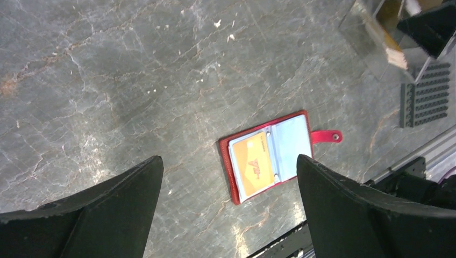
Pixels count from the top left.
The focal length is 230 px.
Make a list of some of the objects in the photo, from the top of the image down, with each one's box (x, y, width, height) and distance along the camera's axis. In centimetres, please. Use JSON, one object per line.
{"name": "clear plastic box", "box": [339, 0, 117, 83], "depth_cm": 40.8}
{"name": "red card wallet", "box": [219, 110, 124, 95], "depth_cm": 33.9}
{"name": "orange card", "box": [233, 132, 41, 64], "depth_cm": 33.9}

